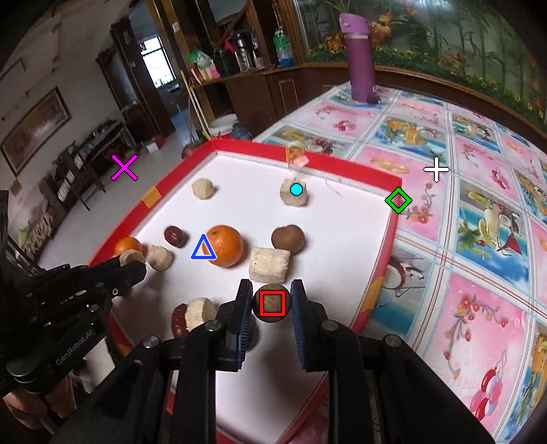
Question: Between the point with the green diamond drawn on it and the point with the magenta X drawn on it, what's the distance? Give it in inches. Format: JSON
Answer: {"answer_in": 143.9}

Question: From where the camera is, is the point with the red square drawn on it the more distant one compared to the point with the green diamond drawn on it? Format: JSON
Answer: {"answer": false}

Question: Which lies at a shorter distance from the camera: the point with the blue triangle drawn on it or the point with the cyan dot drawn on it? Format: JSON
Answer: {"answer": "point with the blue triangle drawn on it"}

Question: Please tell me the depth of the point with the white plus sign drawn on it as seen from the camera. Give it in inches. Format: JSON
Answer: {"answer_in": 8.0}

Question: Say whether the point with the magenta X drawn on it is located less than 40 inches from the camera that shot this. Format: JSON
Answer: {"answer": false}

